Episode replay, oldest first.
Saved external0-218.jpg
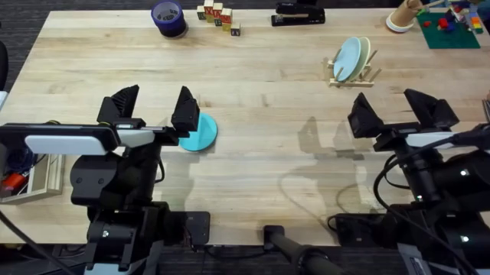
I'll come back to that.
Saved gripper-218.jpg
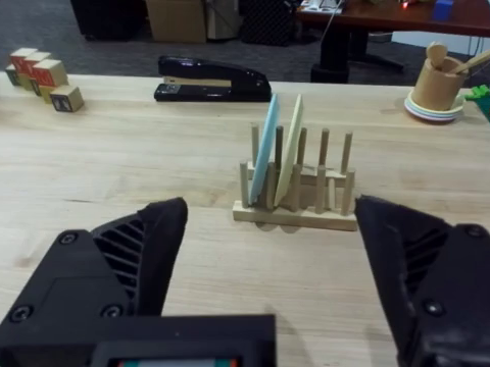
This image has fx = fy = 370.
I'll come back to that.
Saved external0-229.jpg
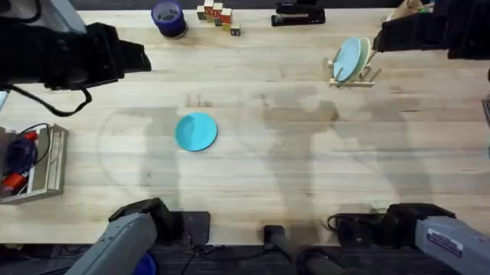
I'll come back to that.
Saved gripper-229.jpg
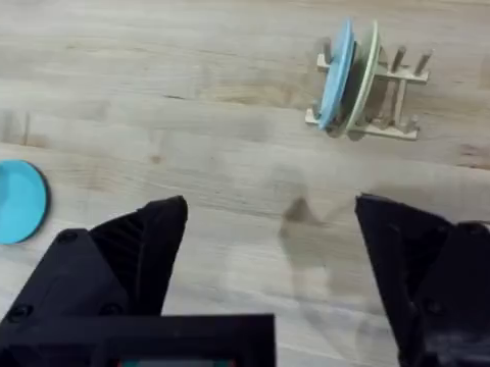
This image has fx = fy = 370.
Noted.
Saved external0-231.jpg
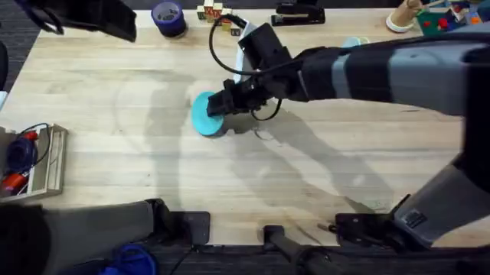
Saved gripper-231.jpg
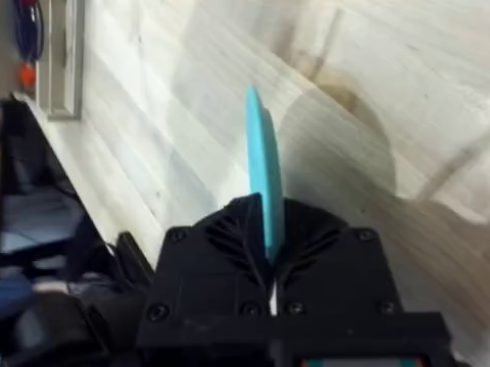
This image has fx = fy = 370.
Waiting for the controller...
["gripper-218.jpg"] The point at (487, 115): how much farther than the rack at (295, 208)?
about 0.155 meters
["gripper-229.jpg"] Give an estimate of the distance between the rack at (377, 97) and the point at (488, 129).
about 0.128 meters
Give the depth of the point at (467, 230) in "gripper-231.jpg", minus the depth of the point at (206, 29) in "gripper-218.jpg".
-2.941 meters
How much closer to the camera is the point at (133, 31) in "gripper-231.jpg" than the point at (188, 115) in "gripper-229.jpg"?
0.094 meters
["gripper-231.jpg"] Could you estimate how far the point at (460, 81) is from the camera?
about 0.173 meters
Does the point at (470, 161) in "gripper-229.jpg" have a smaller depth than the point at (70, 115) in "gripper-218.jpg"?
yes
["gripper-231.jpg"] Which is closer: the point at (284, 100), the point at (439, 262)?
the point at (439, 262)
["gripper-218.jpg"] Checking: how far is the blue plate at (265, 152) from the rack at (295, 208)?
about 0.078 meters
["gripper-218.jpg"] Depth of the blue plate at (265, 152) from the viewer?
about 0.333 meters
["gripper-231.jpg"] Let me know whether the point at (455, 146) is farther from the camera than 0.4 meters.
no
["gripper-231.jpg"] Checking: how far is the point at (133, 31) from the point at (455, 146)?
about 0.338 meters
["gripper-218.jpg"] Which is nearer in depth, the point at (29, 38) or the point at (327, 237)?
the point at (327, 237)
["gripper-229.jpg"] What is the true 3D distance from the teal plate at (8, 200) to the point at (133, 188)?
about 0.186 meters
